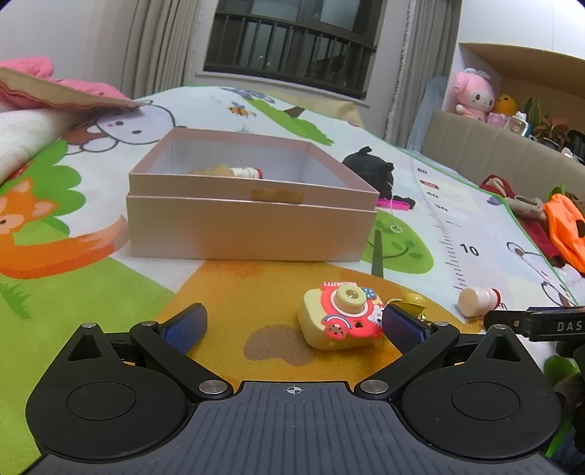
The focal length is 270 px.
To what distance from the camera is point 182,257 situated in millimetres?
196

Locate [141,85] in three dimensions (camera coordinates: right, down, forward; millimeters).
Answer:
(-1109, -1137, 1533)

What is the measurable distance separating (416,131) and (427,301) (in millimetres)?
2287

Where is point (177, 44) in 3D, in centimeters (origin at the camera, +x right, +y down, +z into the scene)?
(-83.4, -140.9, 144.8)

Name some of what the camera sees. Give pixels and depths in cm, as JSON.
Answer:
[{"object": "pink cardboard box", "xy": [252, 227], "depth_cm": 19.8}]

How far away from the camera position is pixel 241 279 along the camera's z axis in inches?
7.47

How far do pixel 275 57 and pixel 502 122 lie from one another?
1.74m

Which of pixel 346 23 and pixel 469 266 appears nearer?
pixel 469 266

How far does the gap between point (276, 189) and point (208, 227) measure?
5.6 cm

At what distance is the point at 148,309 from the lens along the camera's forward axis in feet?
0.46

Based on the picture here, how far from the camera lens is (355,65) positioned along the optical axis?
1.99 meters

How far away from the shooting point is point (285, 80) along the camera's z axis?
1950mm

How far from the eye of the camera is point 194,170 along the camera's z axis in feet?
1.10

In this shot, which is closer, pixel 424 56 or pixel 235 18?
pixel 235 18

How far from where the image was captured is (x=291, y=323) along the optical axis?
6.32 inches

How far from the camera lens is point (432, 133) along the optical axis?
1437mm

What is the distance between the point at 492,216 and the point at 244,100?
704mm

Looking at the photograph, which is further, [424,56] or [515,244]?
[424,56]
